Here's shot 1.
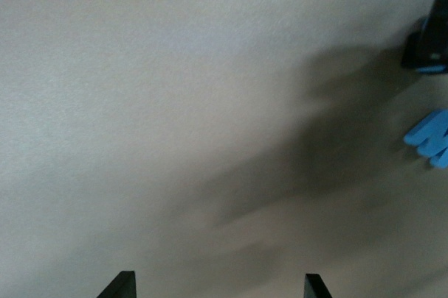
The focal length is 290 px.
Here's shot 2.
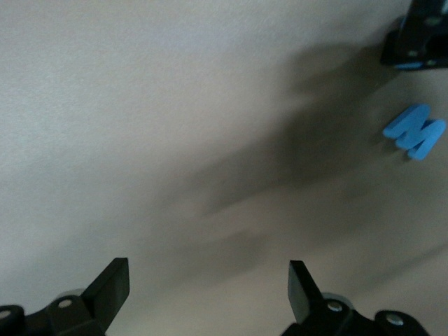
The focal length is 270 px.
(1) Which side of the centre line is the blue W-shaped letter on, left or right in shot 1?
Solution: right
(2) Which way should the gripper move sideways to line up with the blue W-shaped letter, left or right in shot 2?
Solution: right
